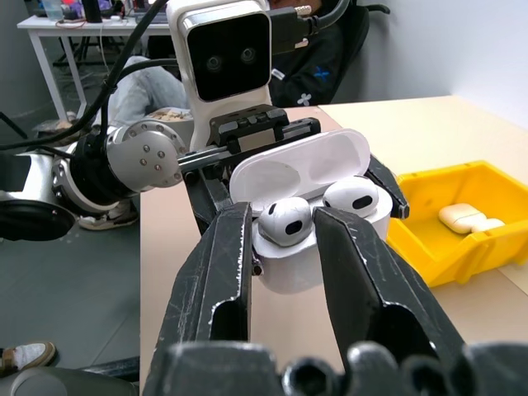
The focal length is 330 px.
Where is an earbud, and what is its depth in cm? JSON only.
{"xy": [285, 222], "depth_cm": 10.7}
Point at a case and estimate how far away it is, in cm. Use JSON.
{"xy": [301, 168], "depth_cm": 11.9}
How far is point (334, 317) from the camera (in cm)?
7.8
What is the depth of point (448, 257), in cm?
30.2
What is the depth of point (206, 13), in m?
0.14
